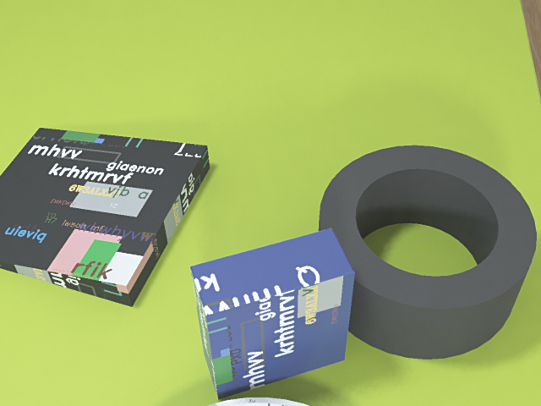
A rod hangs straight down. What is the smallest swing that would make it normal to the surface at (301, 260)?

0 deg

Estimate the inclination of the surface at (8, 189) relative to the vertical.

81 deg

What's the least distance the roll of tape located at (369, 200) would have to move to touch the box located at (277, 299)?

0.005 m

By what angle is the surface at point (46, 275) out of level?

89 deg

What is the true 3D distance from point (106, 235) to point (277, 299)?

0.146 m

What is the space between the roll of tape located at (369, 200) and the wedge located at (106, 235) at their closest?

0.089 m

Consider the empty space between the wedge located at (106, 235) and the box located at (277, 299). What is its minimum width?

0.053 m

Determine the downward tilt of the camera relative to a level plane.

48 deg

